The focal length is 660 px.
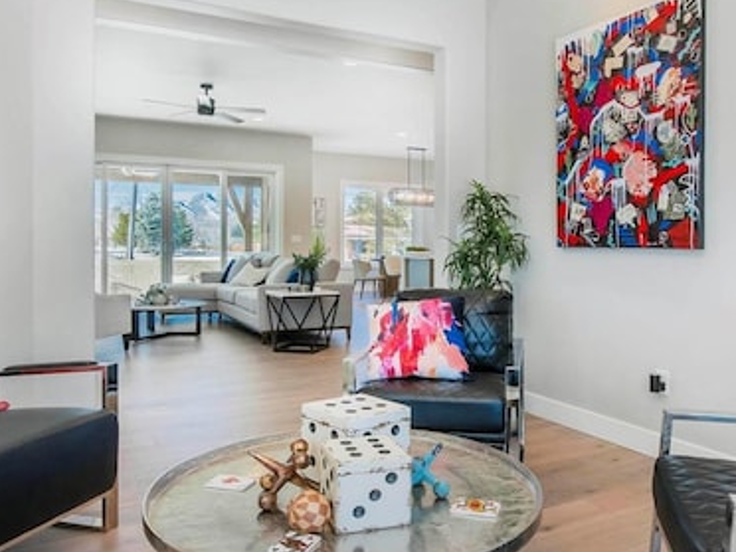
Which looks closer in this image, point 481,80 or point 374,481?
point 374,481

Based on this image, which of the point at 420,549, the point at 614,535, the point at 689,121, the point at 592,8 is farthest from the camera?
the point at 592,8

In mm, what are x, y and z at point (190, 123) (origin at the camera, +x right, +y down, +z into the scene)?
(-2572, -2213, 9947)

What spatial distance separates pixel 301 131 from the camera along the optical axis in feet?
34.4

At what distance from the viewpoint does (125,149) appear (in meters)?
9.71

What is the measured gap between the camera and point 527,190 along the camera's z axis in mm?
4234

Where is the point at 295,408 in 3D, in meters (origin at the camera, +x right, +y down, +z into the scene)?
(-0.47, 0.88, 4.35)

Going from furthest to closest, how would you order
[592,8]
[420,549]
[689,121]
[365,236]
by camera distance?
1. [365,236]
2. [592,8]
3. [689,121]
4. [420,549]

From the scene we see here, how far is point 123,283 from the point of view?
998 cm

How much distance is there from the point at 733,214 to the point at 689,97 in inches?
23.8

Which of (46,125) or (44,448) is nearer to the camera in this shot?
(44,448)

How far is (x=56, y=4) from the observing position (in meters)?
3.42

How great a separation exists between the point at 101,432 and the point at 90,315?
52.1 inches

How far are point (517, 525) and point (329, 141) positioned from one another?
33.8 ft

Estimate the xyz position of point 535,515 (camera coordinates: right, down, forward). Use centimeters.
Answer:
(42, 60, 159)

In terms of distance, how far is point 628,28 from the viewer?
11.3 ft

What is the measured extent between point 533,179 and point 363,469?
10.1ft

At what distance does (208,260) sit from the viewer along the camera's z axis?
10660 millimetres

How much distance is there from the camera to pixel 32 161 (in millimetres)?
3333

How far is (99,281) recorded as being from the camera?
32.2 feet

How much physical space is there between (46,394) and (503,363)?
7.43 ft

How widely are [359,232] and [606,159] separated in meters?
9.79
